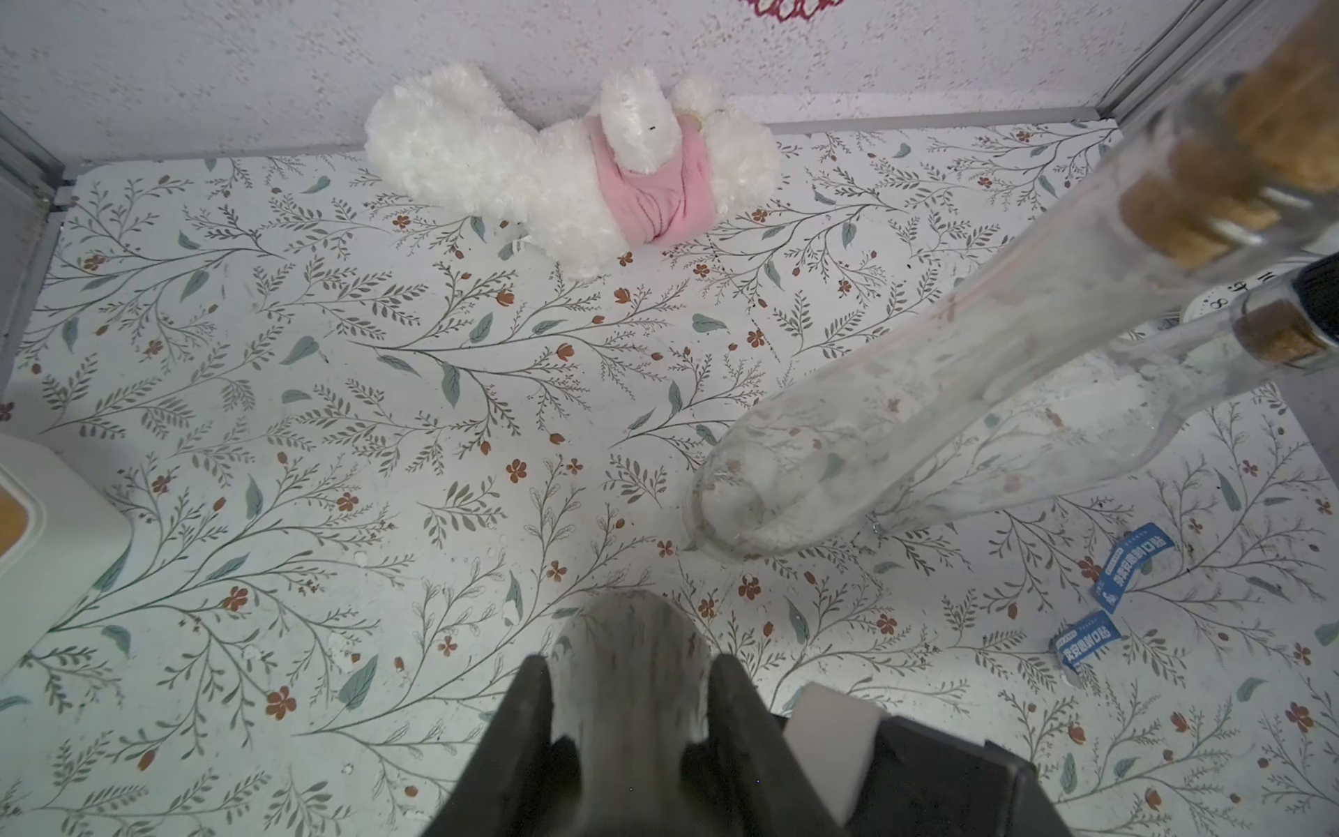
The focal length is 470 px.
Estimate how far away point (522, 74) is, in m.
0.460
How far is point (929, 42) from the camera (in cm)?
50.0
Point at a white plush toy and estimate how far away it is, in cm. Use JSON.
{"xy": [611, 181], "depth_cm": 33.8}
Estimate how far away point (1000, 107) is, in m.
0.550
